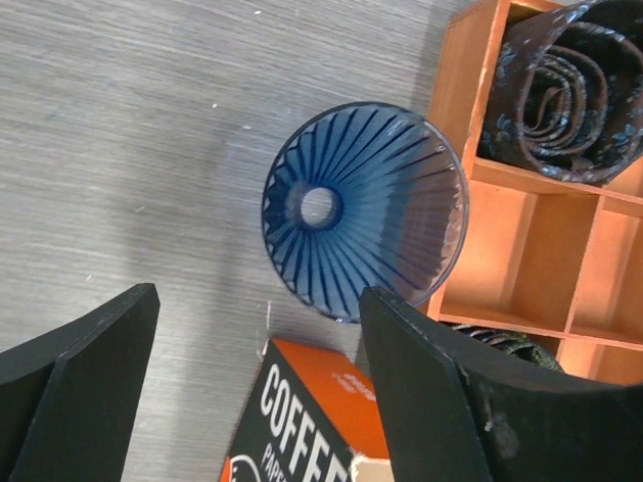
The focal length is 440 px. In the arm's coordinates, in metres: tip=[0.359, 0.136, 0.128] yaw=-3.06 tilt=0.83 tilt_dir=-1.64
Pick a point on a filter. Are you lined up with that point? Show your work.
Filter: pixel (364, 210)
Going straight down, the gripper lands at: (226, 262)
Offset right in the image: about 0.075 m
Offset up in the image: about 0.030 m
Image right, in the arm's axes = (cos(yaw), sin(yaw)) = (cos(-3.06), sin(-3.06)) = (-0.997, -0.082)
Image up, in the arm's axes = (-sin(yaw), cos(yaw)) = (0.082, -0.997)
Move = offset right * image right + offset up * image up = 0.075 * (-0.997, -0.082) + 0.030 * (0.082, -0.997) = (-0.072, -0.036) m
Goal = tip + move = (0.359, 0.136) + (-0.072, -0.036) = (0.287, 0.100) m
Distance to move = sqrt((-0.072)^2 + (-0.036)^2) = 0.080 m
Lined up (within 0.02 m)? 0.080 >= 0.02, so no
